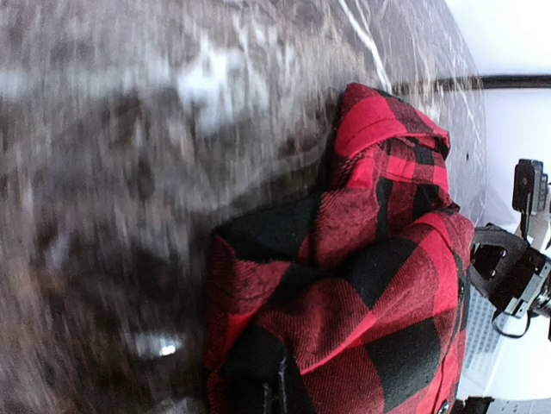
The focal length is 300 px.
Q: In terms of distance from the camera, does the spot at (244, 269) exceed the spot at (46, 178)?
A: yes
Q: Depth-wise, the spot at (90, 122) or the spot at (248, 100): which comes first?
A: spot at (90, 122)
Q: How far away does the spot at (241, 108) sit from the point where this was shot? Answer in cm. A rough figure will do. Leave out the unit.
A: 9
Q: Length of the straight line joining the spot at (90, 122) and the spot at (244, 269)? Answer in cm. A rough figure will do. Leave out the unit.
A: 6
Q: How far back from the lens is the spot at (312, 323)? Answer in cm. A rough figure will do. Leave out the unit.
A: 8
